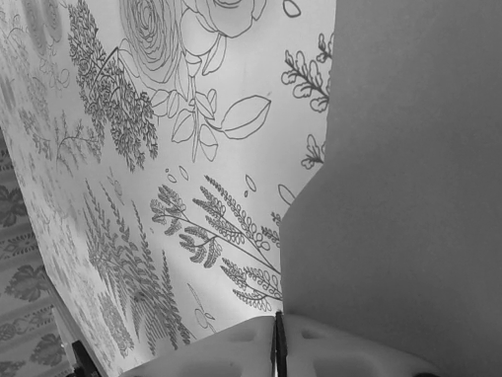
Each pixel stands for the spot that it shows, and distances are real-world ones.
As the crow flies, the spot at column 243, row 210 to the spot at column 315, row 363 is 0.043 meters.
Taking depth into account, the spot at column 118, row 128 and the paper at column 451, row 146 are 0.134 meters apart.
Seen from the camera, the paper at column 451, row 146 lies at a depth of 0.051 meters.
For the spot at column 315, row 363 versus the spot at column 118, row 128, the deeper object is the spot at column 118, row 128.
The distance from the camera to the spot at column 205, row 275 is 0.130 meters.
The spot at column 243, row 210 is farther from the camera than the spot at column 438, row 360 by 0.036 meters.
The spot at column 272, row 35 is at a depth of 0.073 meters.
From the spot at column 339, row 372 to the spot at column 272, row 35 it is 0.064 meters.
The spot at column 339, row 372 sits 0.070 meters from the camera.
